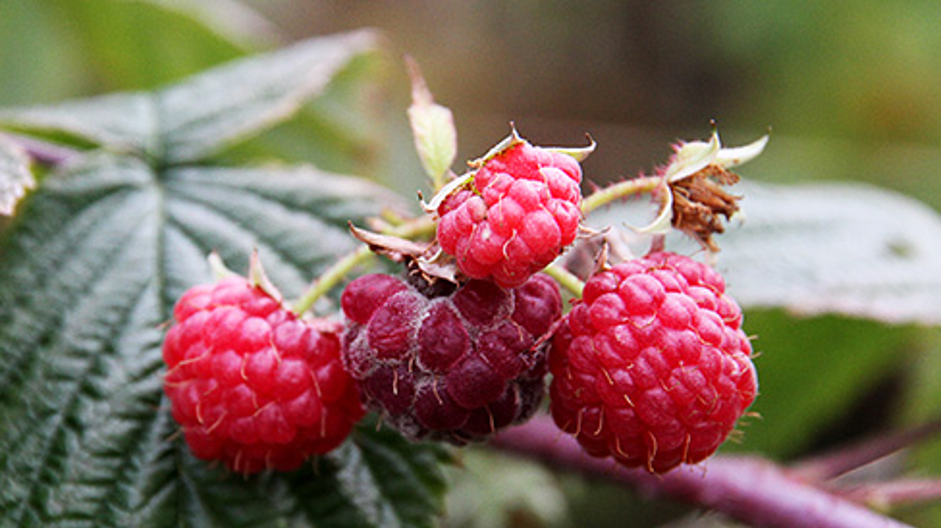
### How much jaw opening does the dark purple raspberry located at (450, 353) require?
16 mm.

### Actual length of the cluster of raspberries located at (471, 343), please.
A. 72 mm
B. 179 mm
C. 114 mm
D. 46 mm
D

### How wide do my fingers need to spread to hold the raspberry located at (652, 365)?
17 mm.

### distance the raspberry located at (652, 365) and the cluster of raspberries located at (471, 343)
15 mm.

